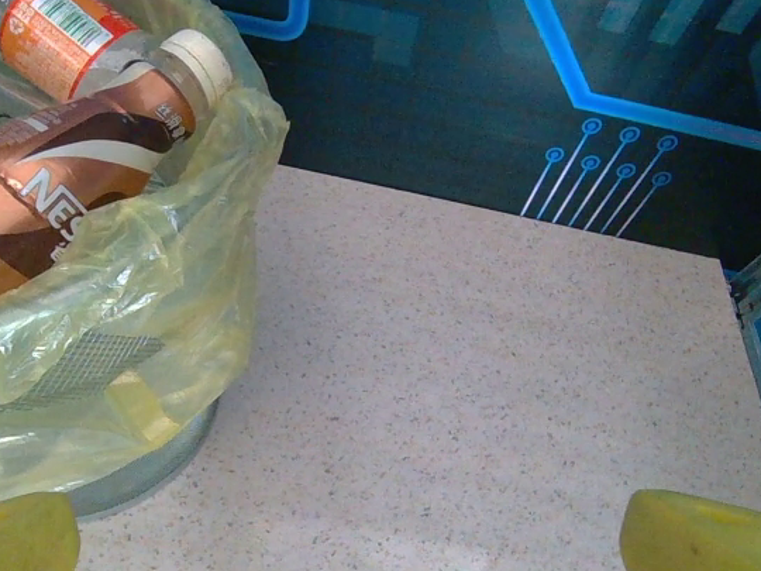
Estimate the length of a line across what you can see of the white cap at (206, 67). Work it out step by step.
Physical span ≈ 3.0 cm
Opposite edges: (177, 33), (226, 90)
Span in the image = √((226 − 177)² + (90 − 33)²) = 75 px
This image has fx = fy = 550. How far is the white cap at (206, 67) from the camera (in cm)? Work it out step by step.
Distance from the camera = focal length × physical span ÷ span in the image = 550 × 3.0 ÷ 75 = 22.0 cm
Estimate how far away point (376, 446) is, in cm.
44.6
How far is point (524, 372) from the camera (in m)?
0.50
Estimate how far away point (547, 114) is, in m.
0.51
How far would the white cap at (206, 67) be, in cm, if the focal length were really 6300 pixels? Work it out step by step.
Distance from the camera = focal length × physical span ÷ span in the image = 6300 × 3.0 ÷ 75 = 252.0 cm
